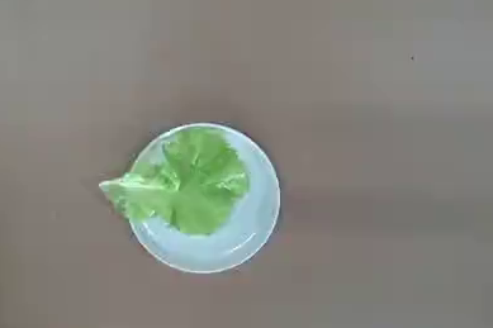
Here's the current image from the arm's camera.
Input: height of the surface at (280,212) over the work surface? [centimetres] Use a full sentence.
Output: The surface at (280,212) is 0.0 centimeters above the work surface.
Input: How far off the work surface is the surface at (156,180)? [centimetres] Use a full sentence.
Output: Measured up from the work surface, the surface at (156,180) is at 1.7 centimeters.
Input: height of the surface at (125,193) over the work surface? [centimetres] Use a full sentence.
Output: The surface at (125,193) is 1.8 centimeters above the work surface.
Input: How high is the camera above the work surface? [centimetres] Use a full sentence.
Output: The lens's height over the work surface is 59.3 centimeters.
